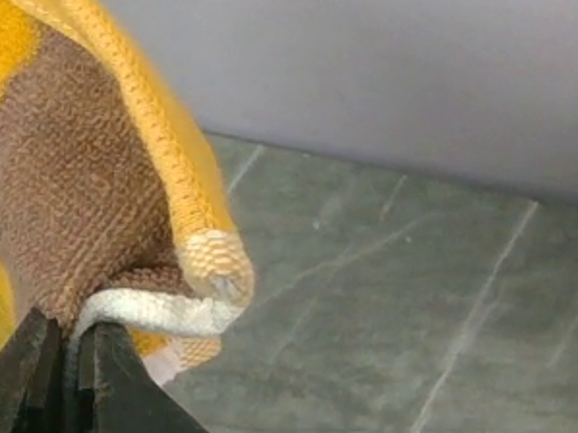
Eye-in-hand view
> is the point at (113, 169) nearer to camera compared to the point at (549, 18)
Answer yes or no.
Yes
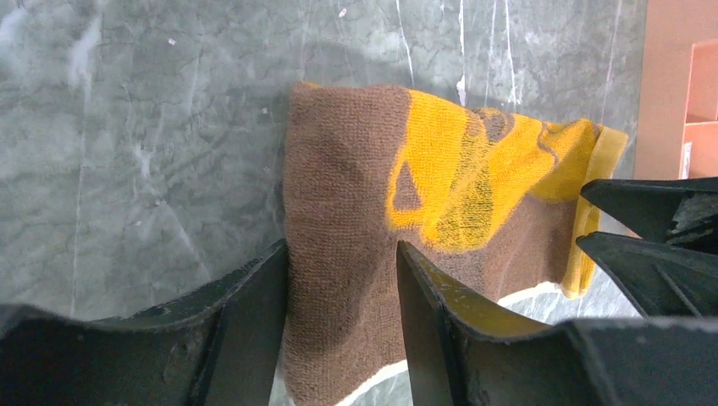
> is the point at (290, 219) nearer to camera compared to the point at (644, 304)
Answer yes or no.
Yes
